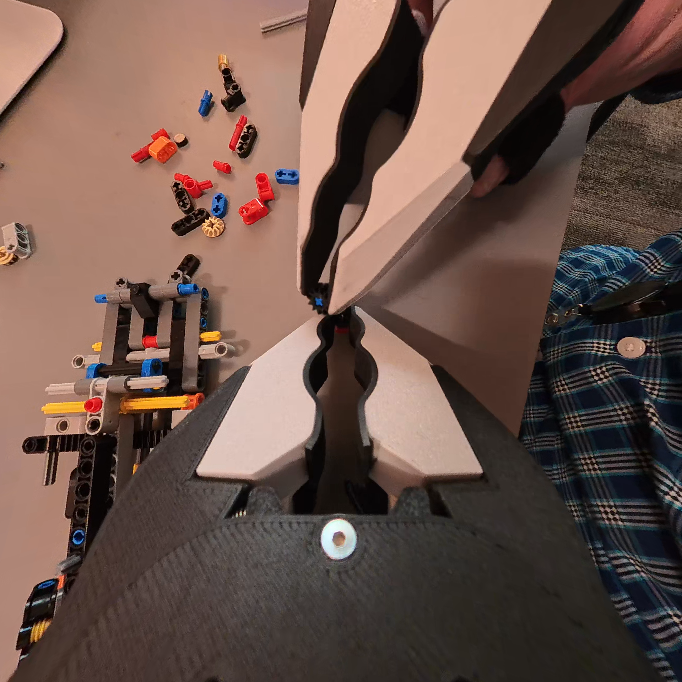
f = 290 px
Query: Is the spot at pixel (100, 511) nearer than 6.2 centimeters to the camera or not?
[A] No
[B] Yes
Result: [A] No
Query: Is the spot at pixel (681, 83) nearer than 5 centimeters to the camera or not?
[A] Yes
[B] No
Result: [B] No
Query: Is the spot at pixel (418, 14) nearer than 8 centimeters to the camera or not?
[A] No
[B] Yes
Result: [A] No
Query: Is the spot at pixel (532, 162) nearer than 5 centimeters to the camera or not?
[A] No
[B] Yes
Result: [A] No
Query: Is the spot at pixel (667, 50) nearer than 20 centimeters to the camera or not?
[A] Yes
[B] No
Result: [A] Yes
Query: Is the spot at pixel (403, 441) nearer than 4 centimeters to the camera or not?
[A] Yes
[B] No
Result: [B] No
